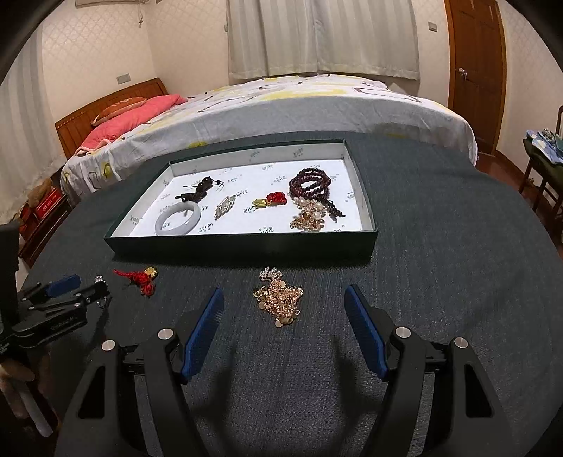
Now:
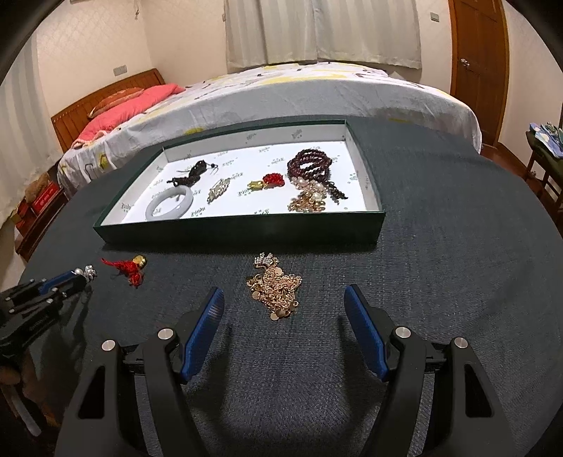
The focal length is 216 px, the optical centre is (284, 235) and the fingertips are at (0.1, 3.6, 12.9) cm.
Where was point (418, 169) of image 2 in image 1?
[412, 186]
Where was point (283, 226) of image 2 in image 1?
[286, 243]
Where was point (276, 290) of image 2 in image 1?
[280, 301]
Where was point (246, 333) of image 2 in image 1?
[253, 338]
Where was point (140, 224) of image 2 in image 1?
[150, 238]
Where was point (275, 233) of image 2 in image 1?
[278, 250]
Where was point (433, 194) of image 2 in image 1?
[426, 210]
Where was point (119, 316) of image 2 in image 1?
[132, 324]
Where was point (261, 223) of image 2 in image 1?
[265, 240]
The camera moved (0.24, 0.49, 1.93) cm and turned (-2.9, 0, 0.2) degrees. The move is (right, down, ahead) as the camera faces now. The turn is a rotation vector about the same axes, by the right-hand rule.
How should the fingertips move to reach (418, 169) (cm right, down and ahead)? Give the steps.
In image 1: (412, 186)
Lens distortion: too large to triangulate
Depth ≈ 23.7 cm
Right of the camera ≈ 17.8 cm
Down from the camera ≈ -8.7 cm
From the fingertips = (right, down, depth) - fingertips = (17.8, -8.7, 23.7) - (0.1, 3.6, 12.9) = (17.7, -12.3, 10.8) cm
Between the fingers? no
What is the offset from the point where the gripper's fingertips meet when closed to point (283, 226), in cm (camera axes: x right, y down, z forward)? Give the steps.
In image 1: (286, 243)
Lens distortion: small
Without the rotation = (286, 243) rotated by (2.9, 0, -0.2) degrees = (286, 232)
Shift in y = 232 - 226 = 6 px, too small to triangulate
Depth ≈ 16.3 cm
Right of the camera = (x - centre x) × depth / focal length = (283 - 284) × 16.3 / 216 = -0.1 cm
Down from the camera = (y - centre y) × depth / focal length = (226 - 235) × 16.3 / 216 = -0.7 cm
From the fingertips = (right, down, depth) - fingertips = (-0.1, -0.7, 16.3) - (0.1, 3.6, 12.9) = (-0.2, -4.3, 3.4) cm
Between the fingers? no
